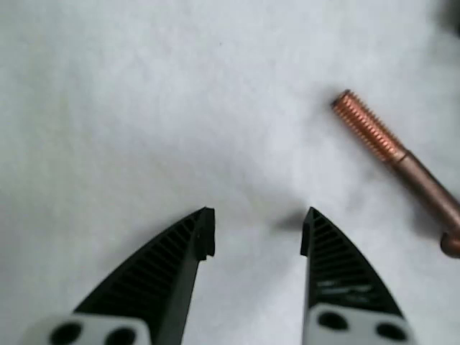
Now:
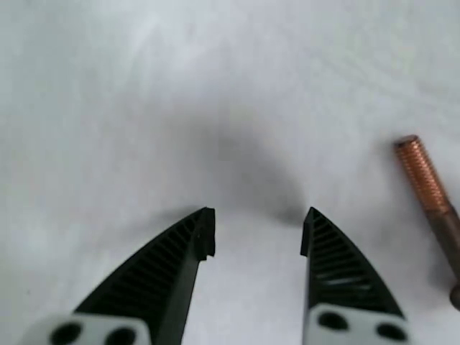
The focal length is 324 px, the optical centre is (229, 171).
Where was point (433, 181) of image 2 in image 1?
[378, 130]
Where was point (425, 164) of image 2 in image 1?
[364, 116]
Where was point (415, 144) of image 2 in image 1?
[348, 97]
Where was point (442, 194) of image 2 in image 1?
[392, 140]
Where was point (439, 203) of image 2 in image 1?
[392, 150]
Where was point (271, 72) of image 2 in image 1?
[187, 67]
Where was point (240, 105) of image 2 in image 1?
[167, 108]
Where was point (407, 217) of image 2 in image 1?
[368, 173]
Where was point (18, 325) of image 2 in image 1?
out of view
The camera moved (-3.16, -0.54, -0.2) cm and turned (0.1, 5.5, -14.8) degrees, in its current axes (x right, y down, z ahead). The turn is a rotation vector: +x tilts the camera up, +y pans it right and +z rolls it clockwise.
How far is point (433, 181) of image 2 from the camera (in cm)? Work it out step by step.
Match in image 1: (378, 130)
Lens distortion: small
Corrected for the turn = (378, 130) rotated by (-0.1, -5.5, 14.8) degrees = (347, 166)
Shift in x = 347 - 433 = -86 px
Pixels from centre = 347 - 229 = 118 px
Depth = (focal length * move right - pixels from centre * move ahead) / shift = (324 * (-3.16) - 118 * (-0.2)) / (-86) = (-1023.84 - (-23.6)) / (-86) = -1000.24 / (-86) = 11.6 cm
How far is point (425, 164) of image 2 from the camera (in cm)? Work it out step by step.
Match in image 1: (364, 116)
Lens distortion: small
Corrected for the turn = (364, 116) rotated by (-0.1, -5.5, 14.8) degrees = (338, 150)
Shift in x = 338 - 425 = -87 px
Pixels from centre = 338 - 229 = 109 px
Depth = (focal length * move right - pixels from centre * move ahead) / shift = (324 * (-3.16) - 109 * (-0.2)) / (-87) = (-1023.84 - (-21.8)) / (-87) = -1002.04 / (-87) = 11.5 cm
